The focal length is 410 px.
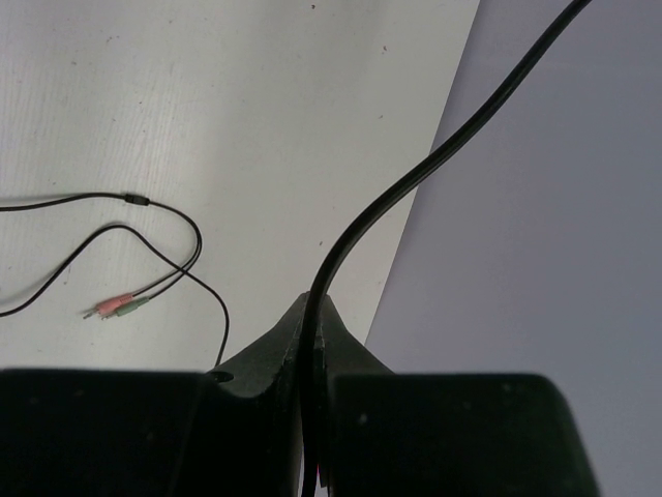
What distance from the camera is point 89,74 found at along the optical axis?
319 millimetres

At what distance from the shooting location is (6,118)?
0.292 metres

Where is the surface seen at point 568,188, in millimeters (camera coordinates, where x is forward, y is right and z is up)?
(596, 352, 97)

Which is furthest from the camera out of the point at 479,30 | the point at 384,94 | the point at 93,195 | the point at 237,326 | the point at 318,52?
the point at 479,30

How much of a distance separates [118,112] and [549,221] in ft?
1.913

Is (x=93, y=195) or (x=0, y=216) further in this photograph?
(x=93, y=195)

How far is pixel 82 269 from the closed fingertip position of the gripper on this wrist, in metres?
0.309

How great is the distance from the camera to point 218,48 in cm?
38.7

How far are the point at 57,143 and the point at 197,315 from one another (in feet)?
0.768

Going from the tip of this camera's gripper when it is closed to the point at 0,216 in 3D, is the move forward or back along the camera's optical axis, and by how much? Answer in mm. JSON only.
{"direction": "forward", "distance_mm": 160}

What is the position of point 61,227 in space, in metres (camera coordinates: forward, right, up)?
(0.342, -0.230, 0.023)

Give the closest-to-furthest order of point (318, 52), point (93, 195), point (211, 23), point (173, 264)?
point (93, 195) < point (211, 23) < point (173, 264) < point (318, 52)

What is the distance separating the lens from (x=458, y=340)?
0.693 m

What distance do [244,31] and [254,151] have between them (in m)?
0.121

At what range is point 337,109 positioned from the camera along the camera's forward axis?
0.529m

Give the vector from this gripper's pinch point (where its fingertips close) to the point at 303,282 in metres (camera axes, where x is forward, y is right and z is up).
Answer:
(0.450, -0.035, -0.024)

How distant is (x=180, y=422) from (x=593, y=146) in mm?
691

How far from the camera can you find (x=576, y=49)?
0.594m

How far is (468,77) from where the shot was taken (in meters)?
0.699

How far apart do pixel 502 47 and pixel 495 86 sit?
0.210 feet

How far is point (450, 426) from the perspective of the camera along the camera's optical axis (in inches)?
1.25

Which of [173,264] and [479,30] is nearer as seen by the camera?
[173,264]

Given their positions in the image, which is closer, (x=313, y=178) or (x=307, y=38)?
(x=307, y=38)

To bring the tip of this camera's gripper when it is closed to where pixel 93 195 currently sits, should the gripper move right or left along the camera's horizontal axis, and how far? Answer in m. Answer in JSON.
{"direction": "left", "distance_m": 0.201}

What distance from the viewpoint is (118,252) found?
0.384m

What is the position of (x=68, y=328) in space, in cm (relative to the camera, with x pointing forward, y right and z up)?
(37.5, -24.6, -6.9)

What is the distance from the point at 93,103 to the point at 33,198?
91 millimetres
